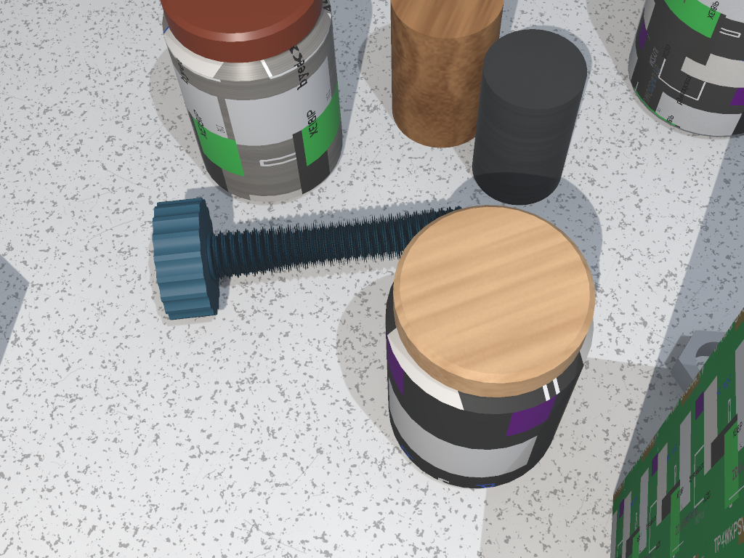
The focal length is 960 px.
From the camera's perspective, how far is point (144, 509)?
364 mm

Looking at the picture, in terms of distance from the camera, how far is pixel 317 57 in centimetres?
36.1

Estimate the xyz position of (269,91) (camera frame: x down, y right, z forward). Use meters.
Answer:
(-0.070, -0.038, 0.358)

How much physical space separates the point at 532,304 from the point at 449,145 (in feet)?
0.557

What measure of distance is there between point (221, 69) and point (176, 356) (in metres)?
0.120

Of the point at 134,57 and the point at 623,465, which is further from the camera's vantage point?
the point at 134,57

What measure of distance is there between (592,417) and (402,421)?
0.278 feet

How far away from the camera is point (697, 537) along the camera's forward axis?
23.6 centimetres

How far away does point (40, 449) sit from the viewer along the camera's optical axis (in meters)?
0.376

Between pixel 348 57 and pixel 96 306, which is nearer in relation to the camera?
pixel 96 306

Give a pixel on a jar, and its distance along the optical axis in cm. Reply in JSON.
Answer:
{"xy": [485, 342], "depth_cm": 27.8}

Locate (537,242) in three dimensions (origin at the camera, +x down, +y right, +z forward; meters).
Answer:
(-0.011, 0.051, 0.294)

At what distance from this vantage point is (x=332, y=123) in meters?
0.404

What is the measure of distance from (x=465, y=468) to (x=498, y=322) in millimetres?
79

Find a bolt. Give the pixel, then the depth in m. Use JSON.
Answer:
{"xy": [213, 256], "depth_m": 0.382}

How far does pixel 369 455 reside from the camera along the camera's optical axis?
372 millimetres

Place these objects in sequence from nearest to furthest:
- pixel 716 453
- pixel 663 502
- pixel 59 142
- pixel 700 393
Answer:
pixel 716 453 < pixel 700 393 < pixel 663 502 < pixel 59 142

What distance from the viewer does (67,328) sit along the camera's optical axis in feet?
1.317

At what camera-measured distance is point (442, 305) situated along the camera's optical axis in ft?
0.933
